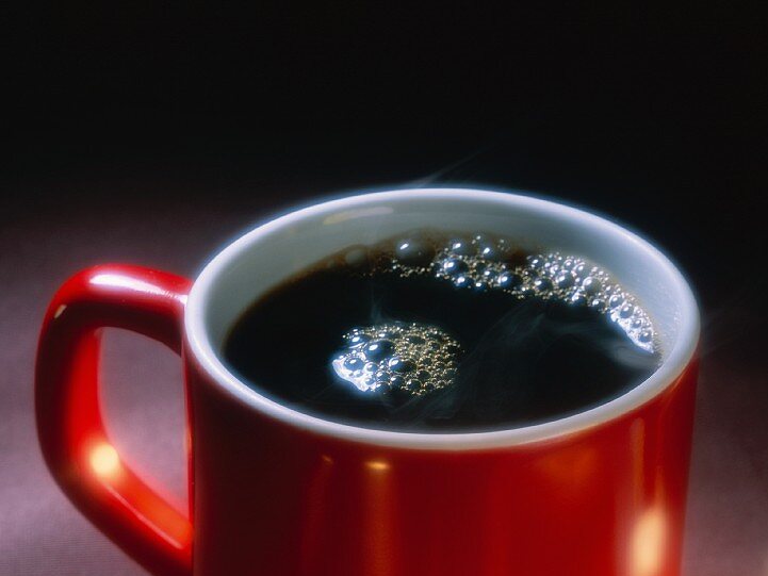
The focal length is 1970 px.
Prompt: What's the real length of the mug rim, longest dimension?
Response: Around 3.0 inches, longest side.

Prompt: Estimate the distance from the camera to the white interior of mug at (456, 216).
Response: Maybe 13.2 inches.

